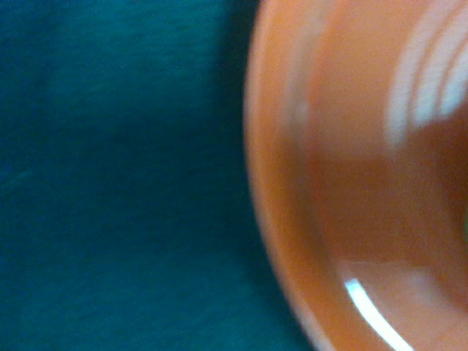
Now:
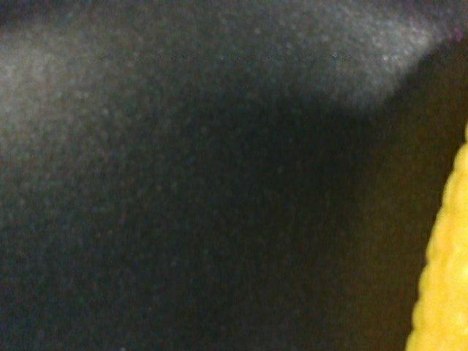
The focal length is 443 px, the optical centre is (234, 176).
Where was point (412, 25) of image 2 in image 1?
out of view
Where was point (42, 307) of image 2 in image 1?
out of view
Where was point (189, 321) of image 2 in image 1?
out of view
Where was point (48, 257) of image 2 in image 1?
out of view
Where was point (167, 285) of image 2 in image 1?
out of view
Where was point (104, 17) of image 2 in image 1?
out of view
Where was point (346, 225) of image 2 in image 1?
out of view
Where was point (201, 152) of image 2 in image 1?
out of view
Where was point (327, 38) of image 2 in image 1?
out of view
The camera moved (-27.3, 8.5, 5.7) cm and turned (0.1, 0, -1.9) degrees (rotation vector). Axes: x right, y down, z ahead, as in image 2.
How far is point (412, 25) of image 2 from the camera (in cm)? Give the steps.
In image 1: out of view, so can't triangulate
Estimated depth: about 6.9 cm
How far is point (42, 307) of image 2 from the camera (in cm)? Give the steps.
In image 1: out of view, so can't triangulate
Estimated depth: about 7.1 cm
